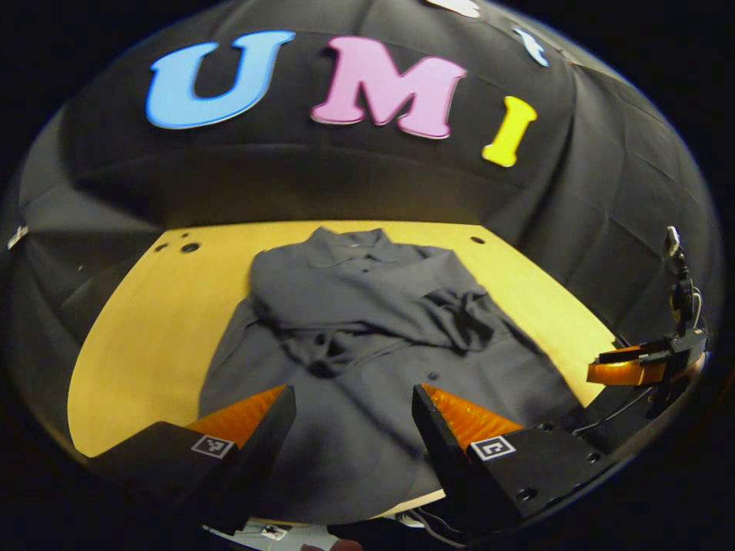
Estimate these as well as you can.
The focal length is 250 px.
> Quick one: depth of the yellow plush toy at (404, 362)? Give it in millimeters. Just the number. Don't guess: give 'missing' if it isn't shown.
missing
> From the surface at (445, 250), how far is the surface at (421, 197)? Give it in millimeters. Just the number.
228
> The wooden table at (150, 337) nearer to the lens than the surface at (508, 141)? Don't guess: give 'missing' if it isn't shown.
yes
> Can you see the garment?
yes
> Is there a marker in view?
yes
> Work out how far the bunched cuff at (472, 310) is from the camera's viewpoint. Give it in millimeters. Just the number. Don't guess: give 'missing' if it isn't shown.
298
